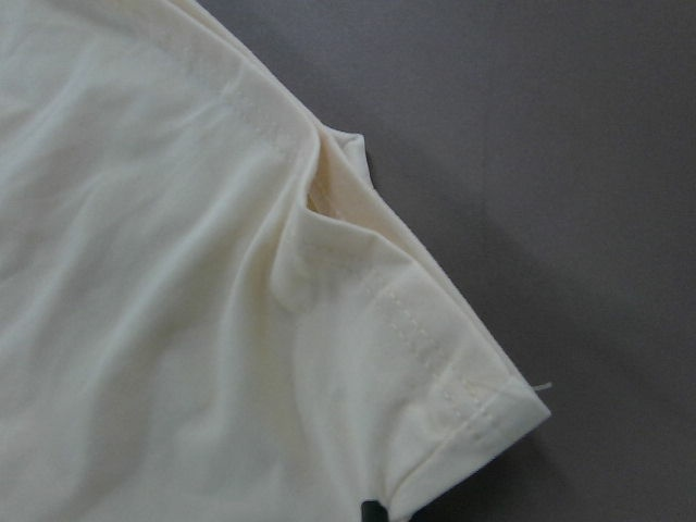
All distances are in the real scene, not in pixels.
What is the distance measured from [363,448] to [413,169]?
99mm

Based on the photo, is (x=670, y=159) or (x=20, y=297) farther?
(x=20, y=297)

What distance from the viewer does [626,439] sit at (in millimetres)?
165

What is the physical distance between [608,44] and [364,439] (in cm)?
16.0

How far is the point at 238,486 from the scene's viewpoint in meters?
0.175

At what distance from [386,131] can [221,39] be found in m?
0.076

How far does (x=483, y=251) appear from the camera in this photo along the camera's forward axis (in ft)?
0.581

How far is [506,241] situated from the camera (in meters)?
0.176

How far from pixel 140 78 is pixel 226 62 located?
3.6 cm

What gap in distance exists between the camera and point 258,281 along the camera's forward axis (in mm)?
182

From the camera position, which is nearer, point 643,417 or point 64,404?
point 643,417

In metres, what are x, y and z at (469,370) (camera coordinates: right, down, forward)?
(0.038, 0.035, 0.158)

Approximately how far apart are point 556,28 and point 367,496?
17.3 cm

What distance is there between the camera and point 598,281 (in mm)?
170

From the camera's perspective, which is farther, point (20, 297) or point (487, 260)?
point (20, 297)

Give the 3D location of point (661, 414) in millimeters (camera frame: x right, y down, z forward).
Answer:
(102, 51, 164)

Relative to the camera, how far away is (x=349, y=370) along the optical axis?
0.557 ft

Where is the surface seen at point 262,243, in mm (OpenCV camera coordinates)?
(-31, -6, 182)

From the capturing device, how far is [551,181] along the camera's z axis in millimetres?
175

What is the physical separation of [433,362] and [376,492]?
0.045 metres

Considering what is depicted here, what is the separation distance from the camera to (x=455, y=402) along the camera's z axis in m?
0.157
